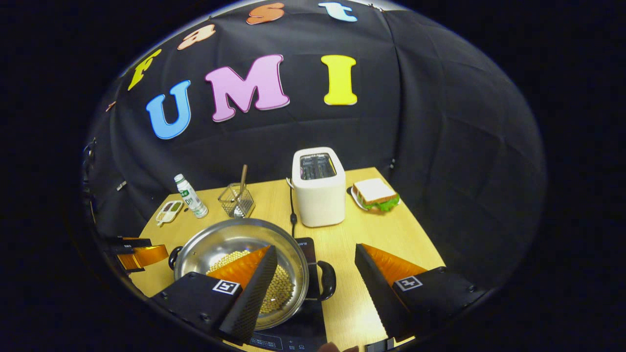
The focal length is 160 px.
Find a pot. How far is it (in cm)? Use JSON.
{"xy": [244, 233], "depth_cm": 29.1}
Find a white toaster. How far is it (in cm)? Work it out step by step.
Location: (318, 174)
Edge pixels: (294, 190), (345, 183)
Size in the image = sqrt((345 - 294)**2 + (190 - 183)**2) = 51 px
Real size ~ 11.2 cm
Depth = focal length * real size / size in the image = 160 * 11.2 / 51 = 35.1 cm
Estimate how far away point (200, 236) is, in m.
0.256
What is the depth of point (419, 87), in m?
0.511
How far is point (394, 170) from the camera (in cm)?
88.4
